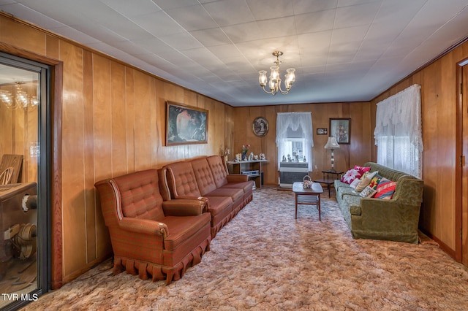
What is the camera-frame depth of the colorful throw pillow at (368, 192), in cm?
382.0
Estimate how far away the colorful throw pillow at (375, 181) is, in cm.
405.5
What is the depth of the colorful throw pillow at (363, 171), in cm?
521.1
